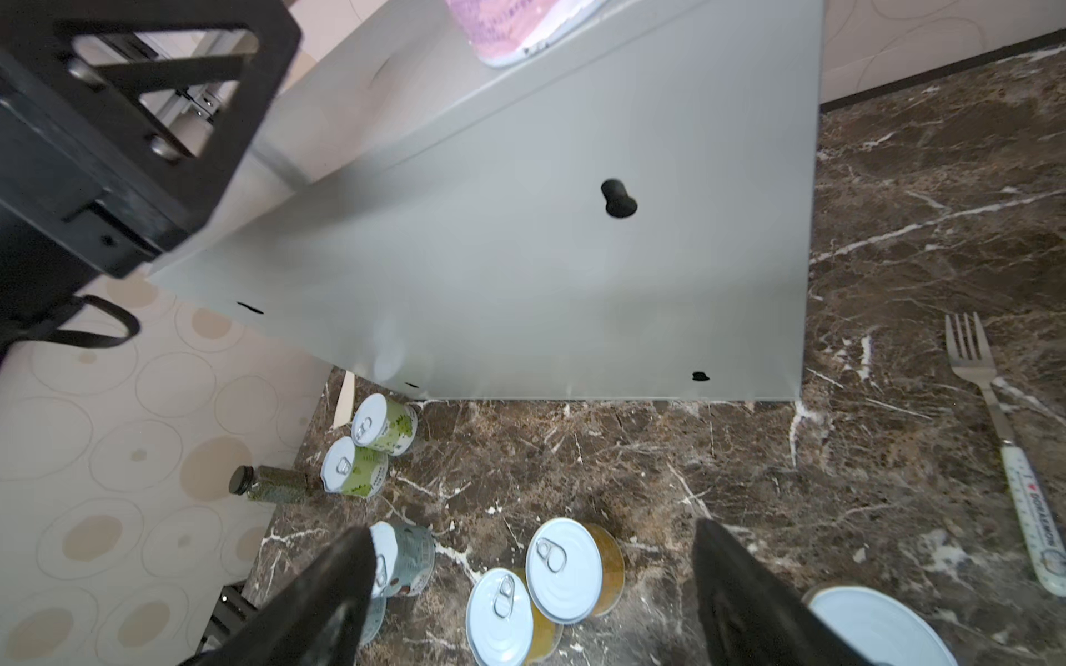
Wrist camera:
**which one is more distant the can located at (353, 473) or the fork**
can

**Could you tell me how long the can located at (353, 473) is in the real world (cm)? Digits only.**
9.5

